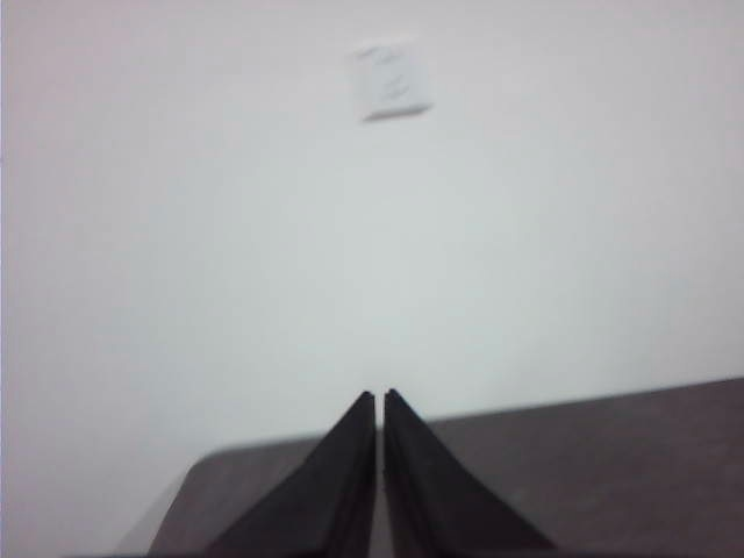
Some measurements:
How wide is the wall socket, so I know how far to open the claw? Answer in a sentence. The true width of the wall socket is 10.2 centimeters.
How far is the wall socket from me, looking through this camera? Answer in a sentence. The wall socket has a depth from the camera of 72.1 centimeters.
